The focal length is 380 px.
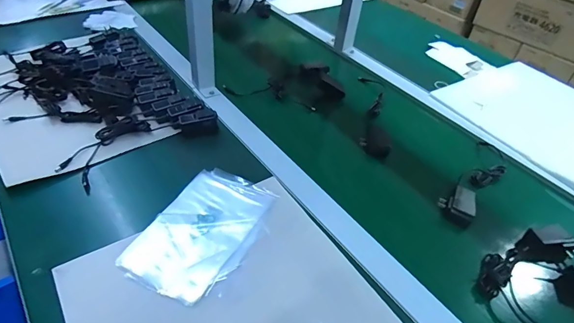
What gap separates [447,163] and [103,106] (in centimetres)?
74.1

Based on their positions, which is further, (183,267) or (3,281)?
(3,281)

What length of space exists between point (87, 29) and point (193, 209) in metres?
0.72

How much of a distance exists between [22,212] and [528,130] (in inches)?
40.62

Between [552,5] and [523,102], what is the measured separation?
1393 millimetres

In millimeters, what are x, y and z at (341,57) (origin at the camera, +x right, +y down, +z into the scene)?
(159, -306, 1111)

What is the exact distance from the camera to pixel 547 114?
2.951 feet

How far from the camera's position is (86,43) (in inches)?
35.90

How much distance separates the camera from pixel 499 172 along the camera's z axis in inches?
29.05

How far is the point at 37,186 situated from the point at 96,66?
28.7 centimetres

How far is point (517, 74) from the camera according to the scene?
999 mm

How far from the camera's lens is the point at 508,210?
2.550 feet

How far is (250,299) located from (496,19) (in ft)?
7.49

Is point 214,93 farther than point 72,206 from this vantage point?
Yes

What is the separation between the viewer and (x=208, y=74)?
847 mm

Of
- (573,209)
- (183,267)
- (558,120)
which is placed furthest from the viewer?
(558,120)

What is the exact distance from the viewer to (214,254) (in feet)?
1.76

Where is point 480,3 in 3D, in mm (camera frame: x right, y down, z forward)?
(1115, -910, 2170)

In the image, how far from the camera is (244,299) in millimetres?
503

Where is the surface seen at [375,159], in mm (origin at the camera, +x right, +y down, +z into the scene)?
(179, -4, 762)

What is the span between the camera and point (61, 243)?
649mm

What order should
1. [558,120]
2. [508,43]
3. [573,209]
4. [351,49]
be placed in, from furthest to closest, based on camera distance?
1. [508,43]
2. [351,49]
3. [558,120]
4. [573,209]

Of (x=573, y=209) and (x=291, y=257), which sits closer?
(x=291, y=257)
